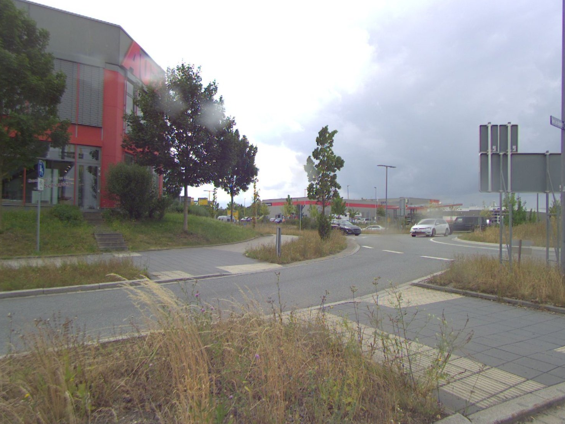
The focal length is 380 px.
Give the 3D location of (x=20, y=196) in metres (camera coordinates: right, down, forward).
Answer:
(-13.97, -0.80, 19.25)

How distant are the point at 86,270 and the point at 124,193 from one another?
1165cm

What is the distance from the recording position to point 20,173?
19.2m

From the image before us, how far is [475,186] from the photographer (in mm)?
9150

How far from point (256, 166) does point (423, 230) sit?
1447 centimetres

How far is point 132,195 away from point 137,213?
103 cm

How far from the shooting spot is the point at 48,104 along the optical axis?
14.2m

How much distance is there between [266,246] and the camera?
1498 cm

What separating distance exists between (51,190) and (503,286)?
2231 centimetres

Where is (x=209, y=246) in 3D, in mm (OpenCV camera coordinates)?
(-3108, 1397, 15768)

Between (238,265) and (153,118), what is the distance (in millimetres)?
8592

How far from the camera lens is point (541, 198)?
913 centimetres

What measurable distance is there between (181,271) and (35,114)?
424 inches

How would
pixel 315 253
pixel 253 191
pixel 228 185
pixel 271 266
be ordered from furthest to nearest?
pixel 253 191 > pixel 228 185 > pixel 315 253 > pixel 271 266

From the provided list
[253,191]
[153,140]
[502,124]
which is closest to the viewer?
[502,124]

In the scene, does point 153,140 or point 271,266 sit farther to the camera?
point 153,140

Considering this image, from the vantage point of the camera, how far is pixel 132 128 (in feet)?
56.2

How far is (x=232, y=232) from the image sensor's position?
71.4ft

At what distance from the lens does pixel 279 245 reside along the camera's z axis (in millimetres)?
15420

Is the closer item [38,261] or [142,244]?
[38,261]

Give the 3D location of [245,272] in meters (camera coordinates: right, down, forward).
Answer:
(-1.03, 1.57, 10.32)

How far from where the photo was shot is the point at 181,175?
1915 cm

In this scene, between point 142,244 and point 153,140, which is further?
point 153,140
